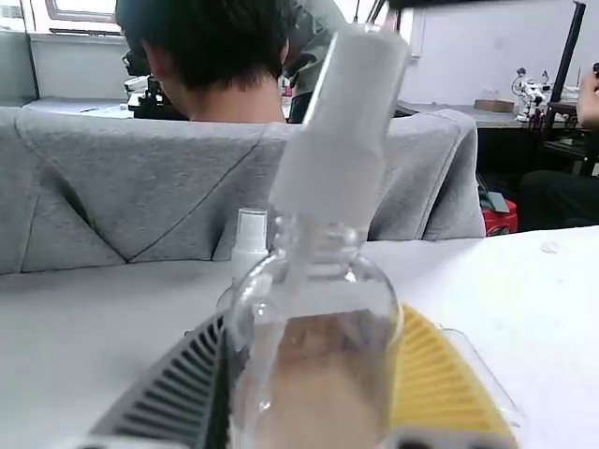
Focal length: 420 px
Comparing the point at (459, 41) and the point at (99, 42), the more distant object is the point at (459, 41).
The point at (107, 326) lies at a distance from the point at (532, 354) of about 386 millimetres.
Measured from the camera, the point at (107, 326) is 399 millimetres away.
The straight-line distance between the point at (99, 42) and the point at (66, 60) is 168 millimetres.
